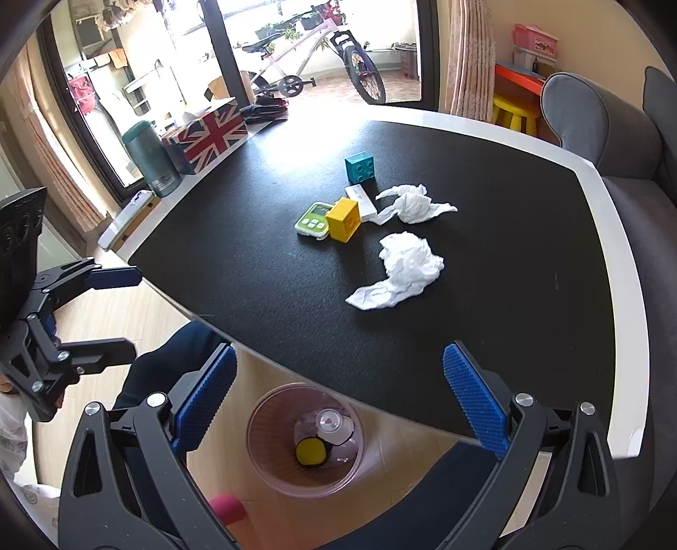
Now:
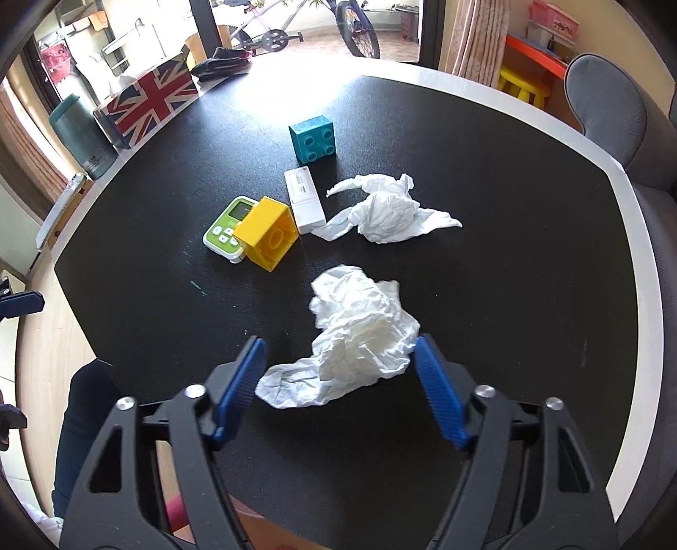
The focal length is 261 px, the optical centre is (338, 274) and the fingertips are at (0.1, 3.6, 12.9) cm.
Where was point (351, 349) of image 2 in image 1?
[406, 264]
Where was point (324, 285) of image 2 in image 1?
[388, 240]
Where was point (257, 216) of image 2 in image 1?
[340, 207]
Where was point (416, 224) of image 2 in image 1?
[430, 212]
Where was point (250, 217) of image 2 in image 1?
[335, 208]
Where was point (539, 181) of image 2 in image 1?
[514, 183]
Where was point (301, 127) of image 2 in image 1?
[354, 159]
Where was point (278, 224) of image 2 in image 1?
[352, 212]
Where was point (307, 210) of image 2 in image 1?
[364, 208]
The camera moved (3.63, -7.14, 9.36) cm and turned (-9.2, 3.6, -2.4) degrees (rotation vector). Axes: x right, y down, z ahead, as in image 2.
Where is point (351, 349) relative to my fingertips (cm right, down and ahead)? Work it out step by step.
Same point in image 1: (406, 264)
Lens distortion: small
Without the rotation = (406, 264) rotated by (9.2, -3.6, 2.4) degrees = (391, 224)
Parallax in y = 224 - 349 = -125 px
Pixels from centre = 224 - 274 = -50 px
Depth = (focal length * move down - pixels from centre * move ahead) / parallax = (261 * (-7.14) - (-50) * 9.36) / (-125) = (-1863.54 - (-468)) / (-125) = -1395.54 / (-125) = 11.2 cm
Right of the camera = (x - centre x) * depth / focal length = (351 - 338) * 11.2 / 261 = 0.6 cm
Down from the camera = (y - centre y) * depth / focal length = (349 - 274) * 11.2 / 261 = 3.2 cm
Offset = (right, down, depth) - fingertips = (0.6, 3.2, 11.2) - (0.1, 3.6, 12.9) = (0.5, -0.4, -1.7) cm
Between the fingers? yes
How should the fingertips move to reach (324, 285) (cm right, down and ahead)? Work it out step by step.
Same point in image 1: (388, 240)
Lens distortion: small
Without the rotation = (388, 240) rotated by (9.2, -3.6, 2.4) degrees = (375, 199)
Parallax in y = 199 - 285 = -86 px
Pixels from centre = 199 - 274 = -75 px
Depth = (focal length * move down - pixels from centre * move ahead) / parallax = (261 * (-7.14) - (-75) * 9.36) / (-86) = (-1863.54 - (-702)) / (-86) = -1161.54 / (-86) = 13.5 cm
Right of the camera = (x - centre x) * depth / focal length = (324 - 338) * 13.5 / 261 = -0.7 cm
Down from the camera = (y - centre y) * depth / focal length = (285 - 274) * 13.5 / 261 = 0.6 cm
Offset = (right, down, depth) - fingertips = (-0.7, 0.6, 13.5) - (0.1, 3.6, 12.9) = (-0.8, -3.0, 0.6) cm
Between the fingers? no
